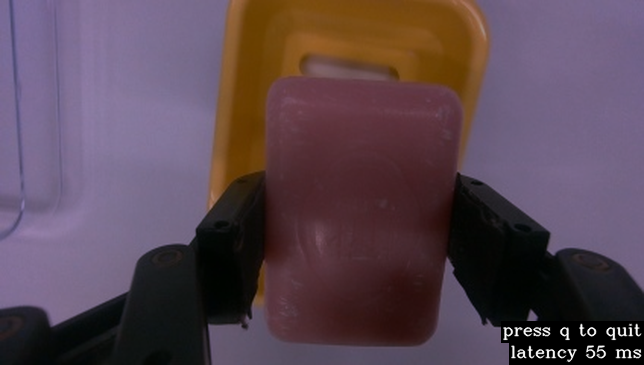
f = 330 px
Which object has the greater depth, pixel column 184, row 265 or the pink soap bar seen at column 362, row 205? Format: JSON {"result": "pink soap bar seen at column 362, row 205"}
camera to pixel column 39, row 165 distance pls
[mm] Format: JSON {"result_mm": 165}
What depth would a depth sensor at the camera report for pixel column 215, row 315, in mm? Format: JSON {"result_mm": 74}
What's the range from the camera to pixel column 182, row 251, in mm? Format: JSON {"result_mm": 68}
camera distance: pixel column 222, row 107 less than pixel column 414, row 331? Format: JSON {"result": false}
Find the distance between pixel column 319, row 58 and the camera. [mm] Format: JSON {"result_mm": 139}
